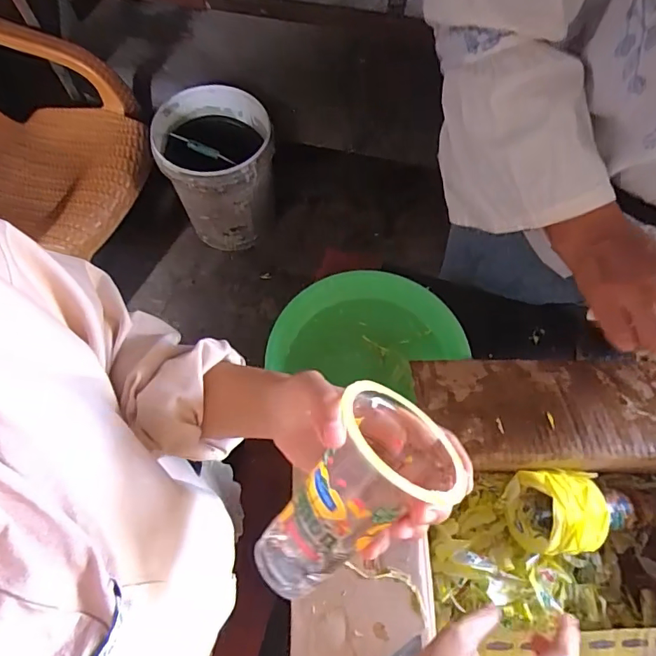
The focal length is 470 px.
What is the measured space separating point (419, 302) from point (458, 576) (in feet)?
0.996

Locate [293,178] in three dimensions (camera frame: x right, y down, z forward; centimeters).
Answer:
(-10.4, -44.8, 141.9)

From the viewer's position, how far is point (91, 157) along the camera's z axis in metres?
1.221

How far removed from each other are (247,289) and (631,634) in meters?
1.329

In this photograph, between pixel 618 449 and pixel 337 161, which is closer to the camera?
pixel 618 449

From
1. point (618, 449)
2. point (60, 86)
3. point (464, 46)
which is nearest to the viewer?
point (464, 46)

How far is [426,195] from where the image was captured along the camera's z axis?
137.5 cm

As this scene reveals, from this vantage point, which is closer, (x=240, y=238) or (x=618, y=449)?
(x=618, y=449)

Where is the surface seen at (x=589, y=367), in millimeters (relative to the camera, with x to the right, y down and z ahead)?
(290, 43, 527)

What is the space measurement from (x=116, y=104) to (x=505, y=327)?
115.6 cm

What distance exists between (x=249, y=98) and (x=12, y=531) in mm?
1245

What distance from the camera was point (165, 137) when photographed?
122.1 centimetres

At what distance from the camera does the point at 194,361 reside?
0.323 meters

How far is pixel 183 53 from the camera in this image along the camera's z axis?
144.9cm

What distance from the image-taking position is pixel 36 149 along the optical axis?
4.100ft

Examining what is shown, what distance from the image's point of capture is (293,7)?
102.7 cm

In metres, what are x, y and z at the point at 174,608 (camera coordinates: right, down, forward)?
(-0.096, 0.175, 0.297)

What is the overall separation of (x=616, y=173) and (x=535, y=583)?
392mm

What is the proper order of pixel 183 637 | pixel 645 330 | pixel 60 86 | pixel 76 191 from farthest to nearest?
pixel 60 86
pixel 76 191
pixel 645 330
pixel 183 637

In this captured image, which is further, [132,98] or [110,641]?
[132,98]

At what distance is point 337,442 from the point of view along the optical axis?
227 millimetres

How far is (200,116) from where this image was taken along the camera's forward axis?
1319 mm

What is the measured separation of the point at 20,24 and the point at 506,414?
142.1 centimetres
